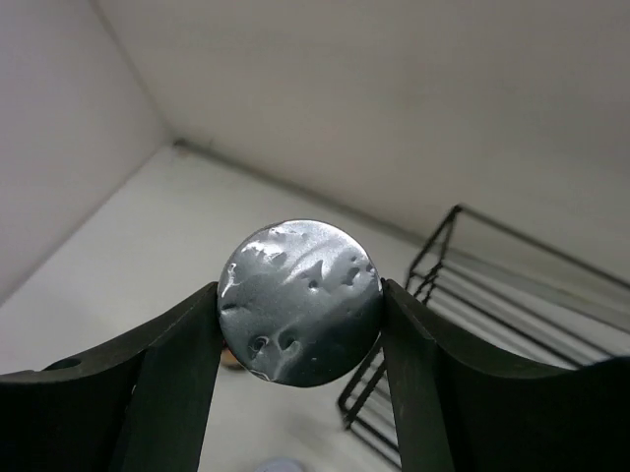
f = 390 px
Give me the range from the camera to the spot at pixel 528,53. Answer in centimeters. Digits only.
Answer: 32.5
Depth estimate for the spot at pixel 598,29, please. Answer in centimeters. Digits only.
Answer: 28.8
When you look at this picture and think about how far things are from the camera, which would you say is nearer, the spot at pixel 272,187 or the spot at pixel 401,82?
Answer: spot at pixel 401,82
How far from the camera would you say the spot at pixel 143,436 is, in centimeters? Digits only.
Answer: 7.9
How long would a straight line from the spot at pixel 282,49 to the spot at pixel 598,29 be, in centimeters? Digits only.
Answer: 31.1
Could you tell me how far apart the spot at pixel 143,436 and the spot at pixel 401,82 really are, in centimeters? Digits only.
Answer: 41.0
